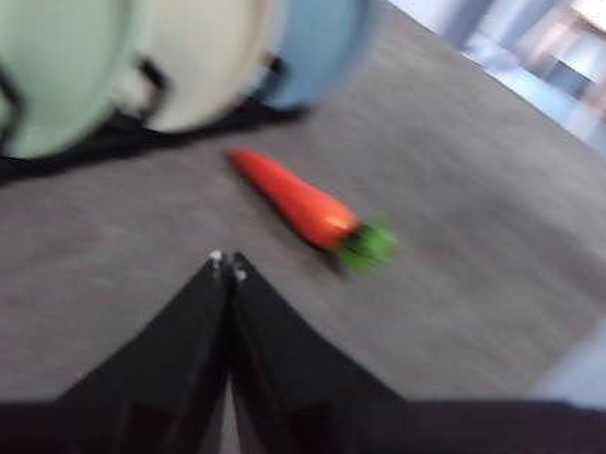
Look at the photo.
### From this vantage point, how far off is the green plate at column 51, row 34 in cm? A rough figure will do. Don't use digits.
Fifty-four centimetres

### Which way is the green plate at column 51, row 34 from the fingertips, left or right, and how far in cm? A rough figure will do. Don't use digits.
Left: fourteen centimetres

